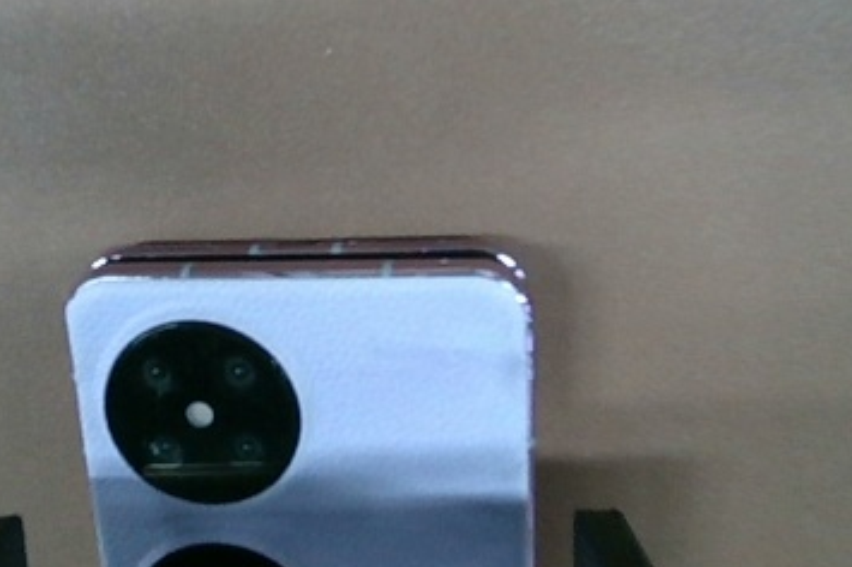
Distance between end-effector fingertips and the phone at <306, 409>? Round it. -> The phone at <306, 409> is 4 centimeters away.
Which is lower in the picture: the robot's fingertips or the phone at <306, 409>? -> In the picture, the robot's fingertips appear lower than the phone at <306, 409>.
